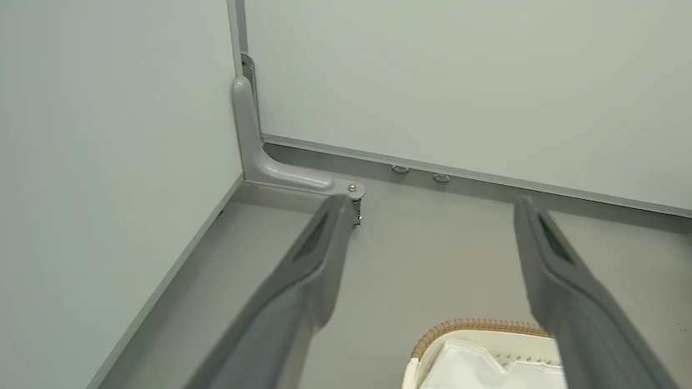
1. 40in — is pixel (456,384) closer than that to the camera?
yes
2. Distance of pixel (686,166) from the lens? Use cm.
approx. 67.7cm
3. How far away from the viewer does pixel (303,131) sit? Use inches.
approx. 32.4in
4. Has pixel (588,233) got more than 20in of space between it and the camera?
yes
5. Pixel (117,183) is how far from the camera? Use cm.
approx. 44.6cm
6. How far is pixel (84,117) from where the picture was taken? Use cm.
approx. 38.7cm
